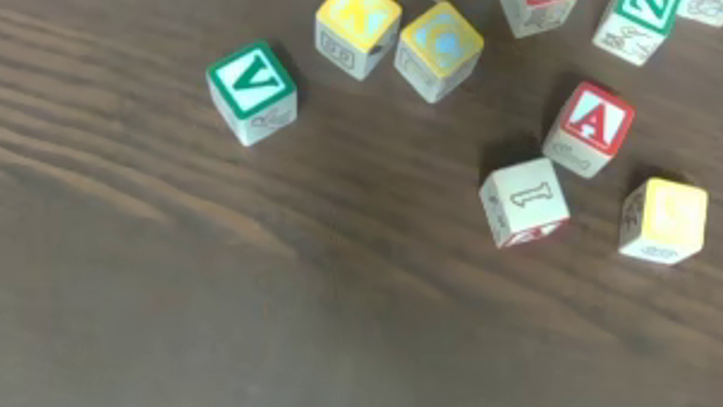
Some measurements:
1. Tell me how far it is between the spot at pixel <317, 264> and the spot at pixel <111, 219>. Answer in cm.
9.7
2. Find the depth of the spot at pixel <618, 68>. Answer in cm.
40.9
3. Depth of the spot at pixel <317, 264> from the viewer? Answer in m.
0.367
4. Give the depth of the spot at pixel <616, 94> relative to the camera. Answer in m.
0.405
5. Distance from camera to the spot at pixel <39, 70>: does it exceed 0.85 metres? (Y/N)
N
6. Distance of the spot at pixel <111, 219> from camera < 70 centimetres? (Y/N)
Y
